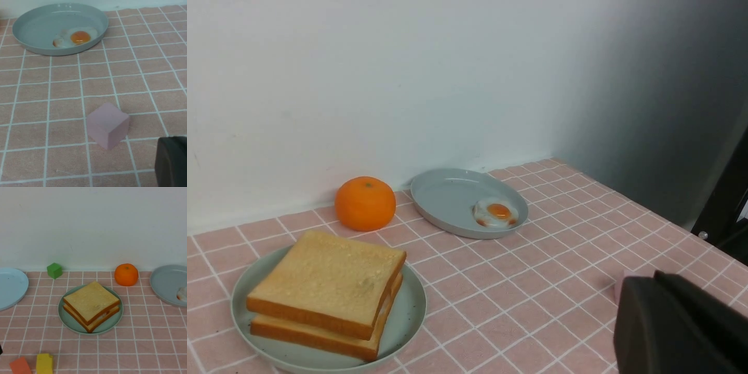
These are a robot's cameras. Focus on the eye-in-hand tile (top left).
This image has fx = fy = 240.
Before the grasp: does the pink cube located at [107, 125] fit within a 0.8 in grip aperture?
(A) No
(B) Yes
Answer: (A)
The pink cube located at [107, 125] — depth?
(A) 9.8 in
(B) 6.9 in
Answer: (A)
